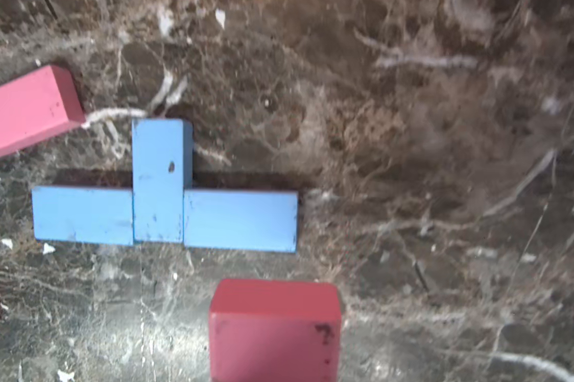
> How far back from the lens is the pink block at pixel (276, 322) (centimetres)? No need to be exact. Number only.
7
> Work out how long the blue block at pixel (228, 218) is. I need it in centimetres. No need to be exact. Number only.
6
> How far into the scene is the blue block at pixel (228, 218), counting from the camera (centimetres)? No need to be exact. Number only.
18
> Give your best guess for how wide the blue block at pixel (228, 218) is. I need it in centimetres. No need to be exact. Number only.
3
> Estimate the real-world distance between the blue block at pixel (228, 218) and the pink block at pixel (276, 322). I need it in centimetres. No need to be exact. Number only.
11
